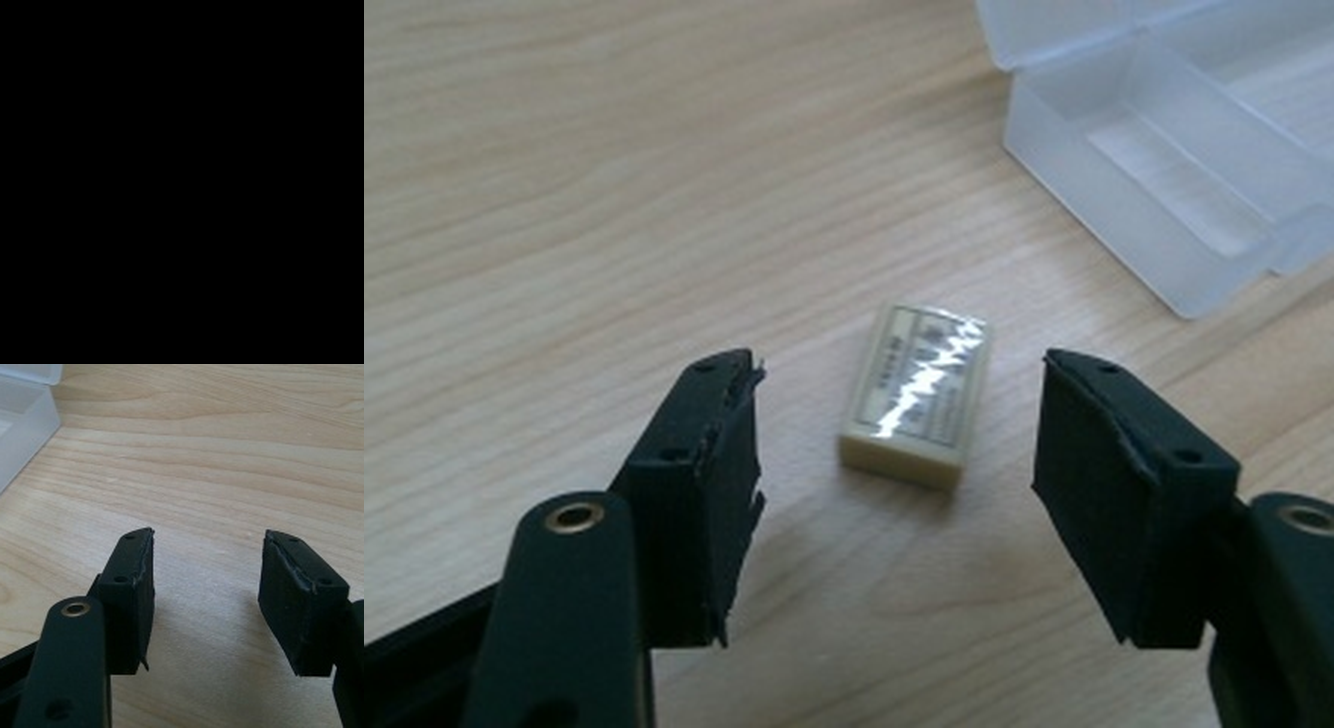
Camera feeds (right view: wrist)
The depth of the eraser at (914, 398) is 5 inches.
Measured from the camera, point (769, 67) is 8 inches away.
The camera is separated from point (710, 392) by 3 inches.
Point (478, 493) has a depth from the camera of 5 inches.
By my estimate, point (1060, 135) is 6 inches from the camera.
The camera sees point (1313, 329) at a depth of 6 inches.
